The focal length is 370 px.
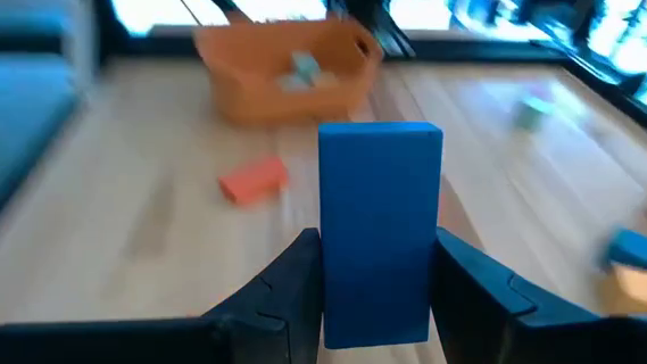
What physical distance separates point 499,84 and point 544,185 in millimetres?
235

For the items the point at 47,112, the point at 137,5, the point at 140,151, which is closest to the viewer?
the point at 140,151

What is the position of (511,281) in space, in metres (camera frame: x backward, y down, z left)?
(-0.070, 0.019, -0.037)

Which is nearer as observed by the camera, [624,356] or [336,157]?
[624,356]

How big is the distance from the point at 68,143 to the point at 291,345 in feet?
1.40

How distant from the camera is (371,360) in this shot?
0.802 feet

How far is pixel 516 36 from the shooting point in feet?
2.21

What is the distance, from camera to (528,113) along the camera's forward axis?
45.8 cm

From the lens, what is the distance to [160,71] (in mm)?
526

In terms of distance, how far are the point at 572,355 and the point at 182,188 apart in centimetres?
35.2

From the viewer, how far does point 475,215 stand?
0.35 meters

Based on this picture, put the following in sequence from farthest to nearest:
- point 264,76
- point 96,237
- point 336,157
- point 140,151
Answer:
point 264,76 → point 140,151 → point 96,237 → point 336,157

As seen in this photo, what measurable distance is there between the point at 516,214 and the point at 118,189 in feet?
1.24

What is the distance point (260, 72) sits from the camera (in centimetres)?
51.7

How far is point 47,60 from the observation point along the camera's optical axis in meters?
0.53

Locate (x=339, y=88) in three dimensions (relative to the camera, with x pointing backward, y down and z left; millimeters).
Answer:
(-428, -109, -19)

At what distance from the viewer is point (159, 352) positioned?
0.123 ft

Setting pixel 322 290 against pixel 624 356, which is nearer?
pixel 624 356

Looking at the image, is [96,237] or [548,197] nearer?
[96,237]

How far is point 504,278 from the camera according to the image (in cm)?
7.1

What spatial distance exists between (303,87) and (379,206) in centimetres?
34.6

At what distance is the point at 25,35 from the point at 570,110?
77.9cm

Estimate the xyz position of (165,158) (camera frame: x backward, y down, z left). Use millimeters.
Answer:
(-386, -24, 161)
